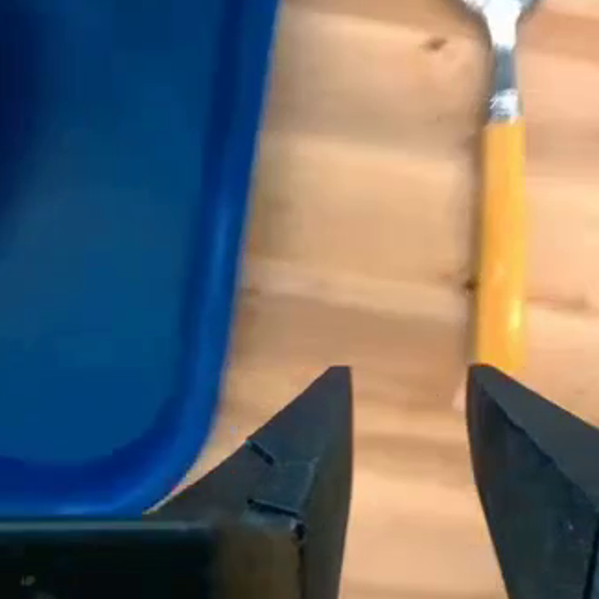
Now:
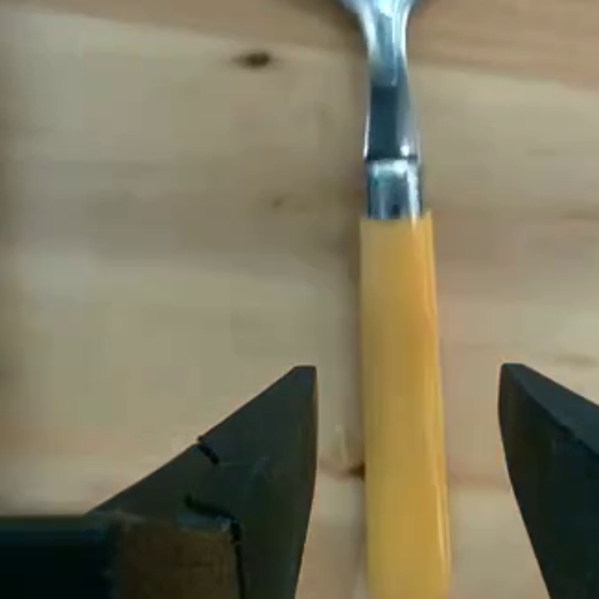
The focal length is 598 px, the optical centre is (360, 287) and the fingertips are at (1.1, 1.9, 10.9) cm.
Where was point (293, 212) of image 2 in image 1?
[446, 125]
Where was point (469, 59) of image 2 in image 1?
[545, 48]
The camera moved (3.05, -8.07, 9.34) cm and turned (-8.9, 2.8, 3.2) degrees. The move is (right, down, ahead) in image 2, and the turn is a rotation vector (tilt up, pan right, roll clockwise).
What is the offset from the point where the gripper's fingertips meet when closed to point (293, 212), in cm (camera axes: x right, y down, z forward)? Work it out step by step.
Match in image 1: (446, 125)
Lens distortion: small
Corrected for the turn = (446, 125) rotated by (8.9, -2.8, -3.2) degrees = (408, 17)
Shift in y = 17 − 212 = -195 px
Pixels from centre = 17 − 287 = -270 px
Depth = (focal length × move down − pixels from centre × move ahead) / shift = (598 × (-8.07) − (-270) × 9.34) / (-195) = (-4825.86 − (-2521.8)) / (-195) = -2304.06 / (-195) = 11.8 cm
Right of the camera = (x − centre x) × depth / focal length = (293 − 360) × 11.8 / 598 = -1.3 cm
Down from the camera = (y − centre y) × depth / focal length = (212 − 287) × 11.8 / 598 = -1.5 cm
Offset = (right, down, depth) − fingertips = (-1.3, -1.5, 11.8) − (1.1, 1.9, 10.9) = (-2.4, -3.4, 0.9) cm
Is that point where the fingertips would close? no
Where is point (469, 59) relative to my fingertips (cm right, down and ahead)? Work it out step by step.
Match in image 1: (545, 48)
Lens distortion: small
Corrected for the turn = (545, 48) rotated by (8.9, -2.8, -3.2) degrees = (510, -74)
Shift in y = -74 − 59 = -133 px
Pixels from centre = -74 − 287 = -361 px
Depth = (focal length × move down − pixels from centre × move ahead) / shift = (598 × (-8.07) − (-361) × 9.34) / (-133) = (-4825.86 − (-3371.74)) / (-133) = -1454.12 / (-133) = 10.9 cm
Right of the camera = (x − centre x) × depth / focal length = (469 − 360) × 10.9 / 598 = 2.0 cm
Down from the camera = (y − centre y) × depth / focal length = (59 − 287) × 10.9 / 598 = -4.2 cm
Offset = (right, down, depth) − fingertips = (2.0, -4.2, 10.9) − (1.1, 1.9, 10.9) = (0.9, -6.1, 0.0) cm
Is that point where the fingertips would close? no
